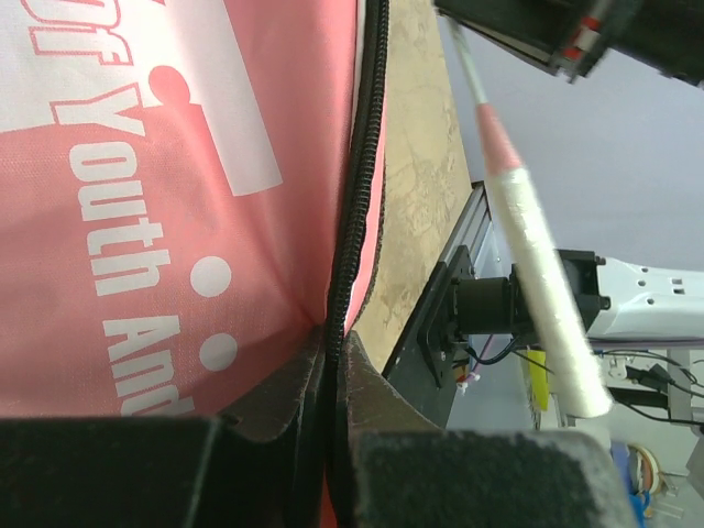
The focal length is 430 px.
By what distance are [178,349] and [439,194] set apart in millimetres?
437

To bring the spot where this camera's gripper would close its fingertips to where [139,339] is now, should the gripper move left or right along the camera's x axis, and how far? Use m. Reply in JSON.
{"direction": "left", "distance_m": 0.054}

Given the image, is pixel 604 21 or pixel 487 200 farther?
pixel 487 200

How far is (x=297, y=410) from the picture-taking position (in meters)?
0.080

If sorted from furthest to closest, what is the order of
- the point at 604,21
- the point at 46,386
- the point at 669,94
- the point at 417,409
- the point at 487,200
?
the point at 487,200 > the point at 669,94 > the point at 417,409 > the point at 604,21 > the point at 46,386

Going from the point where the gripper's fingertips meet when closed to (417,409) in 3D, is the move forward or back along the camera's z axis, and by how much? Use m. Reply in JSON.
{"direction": "forward", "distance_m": 0.242}

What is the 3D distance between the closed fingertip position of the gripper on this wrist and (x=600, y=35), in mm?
200

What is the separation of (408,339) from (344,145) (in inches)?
11.56

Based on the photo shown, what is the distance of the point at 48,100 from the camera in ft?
0.379

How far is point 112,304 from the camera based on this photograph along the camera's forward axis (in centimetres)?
11.8

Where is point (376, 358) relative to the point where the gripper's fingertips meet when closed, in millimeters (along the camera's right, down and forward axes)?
(22, 48, 194)

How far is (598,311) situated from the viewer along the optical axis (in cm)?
38.3

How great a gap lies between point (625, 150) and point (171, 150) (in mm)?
657

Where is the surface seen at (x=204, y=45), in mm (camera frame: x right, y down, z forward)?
(-49, -70, 134)

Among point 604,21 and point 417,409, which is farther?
point 417,409

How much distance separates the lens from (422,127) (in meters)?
0.488

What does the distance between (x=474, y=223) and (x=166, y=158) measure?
1.870 ft

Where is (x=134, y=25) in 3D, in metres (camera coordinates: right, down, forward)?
(-0.067, -0.072, 0.127)

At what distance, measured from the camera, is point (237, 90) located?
0.451 ft

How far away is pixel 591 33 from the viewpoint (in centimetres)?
21.2

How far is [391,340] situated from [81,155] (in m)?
0.286

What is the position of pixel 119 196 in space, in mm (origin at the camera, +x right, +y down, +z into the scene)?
(-69, -20, 122)

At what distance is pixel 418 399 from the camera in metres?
0.392

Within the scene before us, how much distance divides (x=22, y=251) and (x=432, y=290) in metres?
0.385

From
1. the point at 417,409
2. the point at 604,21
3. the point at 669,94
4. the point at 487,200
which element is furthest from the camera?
the point at 487,200

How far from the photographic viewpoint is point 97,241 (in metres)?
0.118

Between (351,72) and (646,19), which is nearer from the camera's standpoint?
(351,72)
